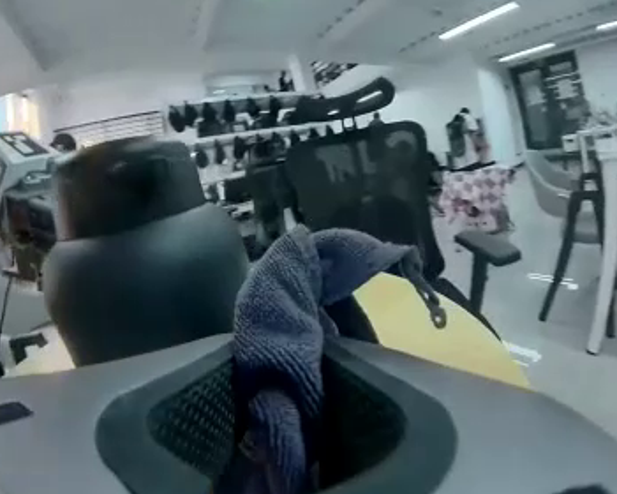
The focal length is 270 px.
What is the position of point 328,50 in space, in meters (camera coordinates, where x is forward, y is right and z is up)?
(3.594, 0.389, 3.146)

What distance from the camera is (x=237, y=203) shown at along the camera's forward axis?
9.374 ft

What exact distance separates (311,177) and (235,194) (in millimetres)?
2024

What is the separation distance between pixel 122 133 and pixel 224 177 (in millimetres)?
6678

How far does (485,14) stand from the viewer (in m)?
2.394

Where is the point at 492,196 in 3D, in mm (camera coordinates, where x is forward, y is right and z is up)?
(1812, 1407, 335)

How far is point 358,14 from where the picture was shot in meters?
2.723

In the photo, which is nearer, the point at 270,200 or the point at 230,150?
the point at 270,200

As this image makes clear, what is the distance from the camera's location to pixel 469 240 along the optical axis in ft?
2.252

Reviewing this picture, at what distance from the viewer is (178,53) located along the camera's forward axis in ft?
8.633

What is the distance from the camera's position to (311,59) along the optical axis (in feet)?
11.457

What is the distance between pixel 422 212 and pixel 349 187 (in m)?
0.273

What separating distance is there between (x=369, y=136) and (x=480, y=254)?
0.574 metres

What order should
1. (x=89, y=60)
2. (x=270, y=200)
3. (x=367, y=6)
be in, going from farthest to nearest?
(x=367, y=6)
(x=89, y=60)
(x=270, y=200)

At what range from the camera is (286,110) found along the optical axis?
9.950ft

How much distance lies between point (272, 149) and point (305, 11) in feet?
8.006

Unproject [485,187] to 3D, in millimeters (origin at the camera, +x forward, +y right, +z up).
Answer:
(1798, 1341, 400)

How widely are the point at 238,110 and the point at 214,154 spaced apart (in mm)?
599

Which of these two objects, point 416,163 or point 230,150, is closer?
point 416,163

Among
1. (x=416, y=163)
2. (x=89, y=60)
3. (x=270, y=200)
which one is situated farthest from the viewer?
(x=89, y=60)

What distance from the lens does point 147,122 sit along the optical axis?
270.85 inches

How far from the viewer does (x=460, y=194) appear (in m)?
1.929
